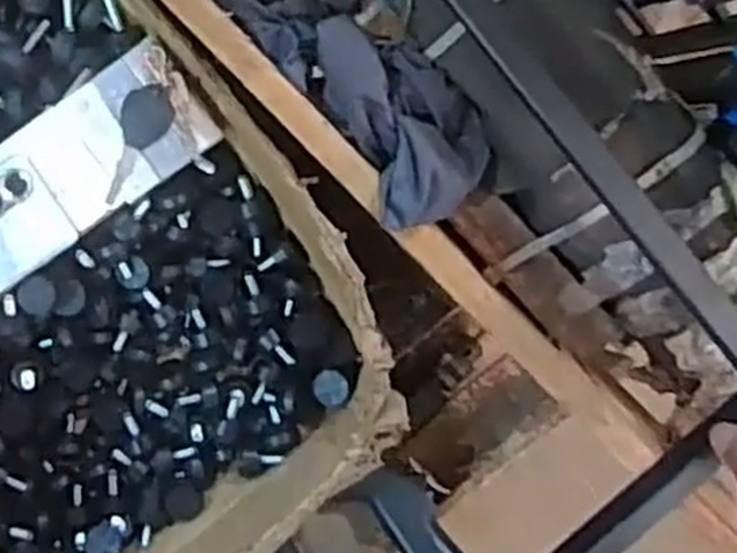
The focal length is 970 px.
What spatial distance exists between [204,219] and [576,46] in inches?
11.36

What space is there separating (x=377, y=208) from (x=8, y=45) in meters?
0.30

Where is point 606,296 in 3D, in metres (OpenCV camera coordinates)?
(0.145, 0.012, 0.641)

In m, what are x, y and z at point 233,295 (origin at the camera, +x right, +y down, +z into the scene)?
(-0.104, 0.014, 0.723)

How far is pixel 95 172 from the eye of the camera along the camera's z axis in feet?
2.13

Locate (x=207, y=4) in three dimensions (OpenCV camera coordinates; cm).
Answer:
(-9.9, -16.5, 57.5)

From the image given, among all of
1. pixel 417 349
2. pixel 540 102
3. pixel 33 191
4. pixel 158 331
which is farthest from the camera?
pixel 417 349

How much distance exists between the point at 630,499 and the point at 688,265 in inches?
5.67

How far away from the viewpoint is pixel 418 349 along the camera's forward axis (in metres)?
0.82

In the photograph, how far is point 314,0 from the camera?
59.8 cm

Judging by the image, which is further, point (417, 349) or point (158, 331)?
point (417, 349)

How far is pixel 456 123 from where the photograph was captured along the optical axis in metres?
0.63

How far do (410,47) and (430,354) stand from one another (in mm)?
300

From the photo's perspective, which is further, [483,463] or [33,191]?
[483,463]

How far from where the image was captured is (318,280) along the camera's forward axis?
0.71m

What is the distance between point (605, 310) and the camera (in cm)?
67.1

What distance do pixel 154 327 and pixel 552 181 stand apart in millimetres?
303

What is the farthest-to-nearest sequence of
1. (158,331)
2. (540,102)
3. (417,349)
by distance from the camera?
(417,349) → (158,331) → (540,102)

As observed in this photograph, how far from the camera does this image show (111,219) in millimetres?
669

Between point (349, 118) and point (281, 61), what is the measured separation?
5.4cm

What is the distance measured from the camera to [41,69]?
26.75 inches

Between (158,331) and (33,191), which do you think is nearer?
(33,191)

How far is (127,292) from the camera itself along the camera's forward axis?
0.70 metres
